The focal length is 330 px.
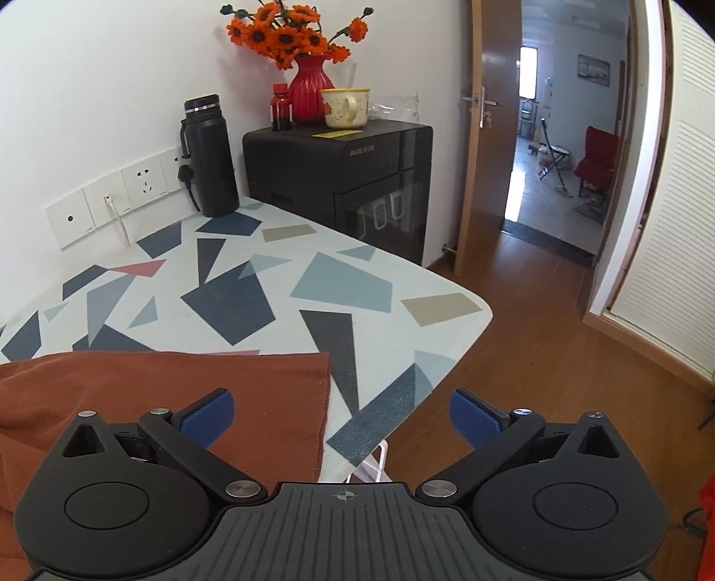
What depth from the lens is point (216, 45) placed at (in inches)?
19.89

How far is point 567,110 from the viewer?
301.4 centimetres

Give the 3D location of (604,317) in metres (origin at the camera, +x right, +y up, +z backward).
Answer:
(1.334, -0.042, -1.304)

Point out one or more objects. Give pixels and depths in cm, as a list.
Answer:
- wooden floor (513, 357): 127.5 cm

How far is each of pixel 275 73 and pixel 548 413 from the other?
1.407m

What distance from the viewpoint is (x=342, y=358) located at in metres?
0.333

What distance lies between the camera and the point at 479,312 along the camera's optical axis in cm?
37.6

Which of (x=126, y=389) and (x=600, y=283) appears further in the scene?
(x=600, y=283)

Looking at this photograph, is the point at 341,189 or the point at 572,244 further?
the point at 572,244

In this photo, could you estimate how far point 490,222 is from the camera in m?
1.889

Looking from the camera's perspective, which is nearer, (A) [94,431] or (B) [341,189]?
(A) [94,431]

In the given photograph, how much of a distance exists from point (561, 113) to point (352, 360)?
480.0 centimetres

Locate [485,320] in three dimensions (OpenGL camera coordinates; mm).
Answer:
(169, -13, -366)

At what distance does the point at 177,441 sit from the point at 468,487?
6.8 centimetres

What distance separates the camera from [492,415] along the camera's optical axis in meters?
0.098

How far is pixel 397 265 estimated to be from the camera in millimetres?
459

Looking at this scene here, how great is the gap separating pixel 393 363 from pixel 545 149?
4641mm

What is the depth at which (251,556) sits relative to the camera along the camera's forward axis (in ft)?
0.127
